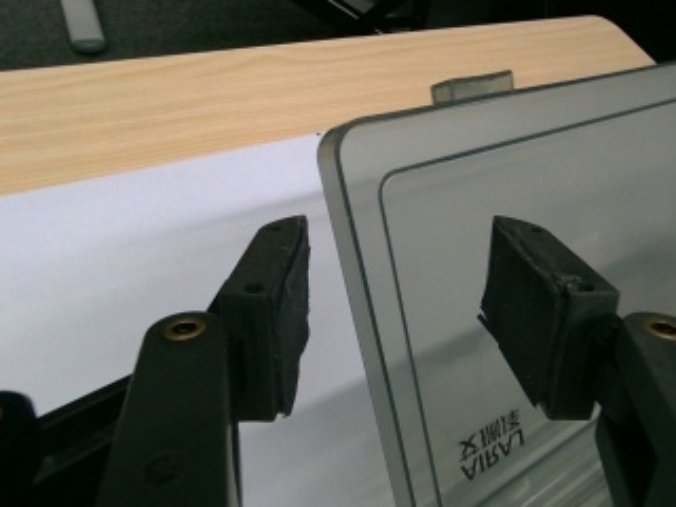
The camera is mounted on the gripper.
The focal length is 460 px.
Identify the one closer to the camera: the lid at (575, 180) or the spot at (15, 41).
Options: the spot at (15, 41) | the lid at (575, 180)
the lid at (575, 180)

Can you tell how far the spot at (81, 55) is from the camera?
Options: 1095 mm | 377 mm | 643 mm
1095 mm

Relative to the camera, is the spot at (218, 387) farther off than the spot at (146, 186)?
Options: Yes | No
No

Range to the spot at (662, 343)?
Options: 33 mm | 66 mm | 8 mm | 16 mm
66 mm

Could you tell me how far apart the lid at (575, 180) and the spot at (575, 351) really are?
Options: 87 mm | 314 mm | 165 mm | 598 mm
87 mm

In the actual world, the spot at (565, 252) is how far from the spot at (218, 387)?
Options: 67 mm | 33 mm | 16 mm | 8 mm
67 mm

Could you estimate how far the spot at (565, 252) is from the camera?
Options: 61 mm | 43 mm | 87 mm
87 mm

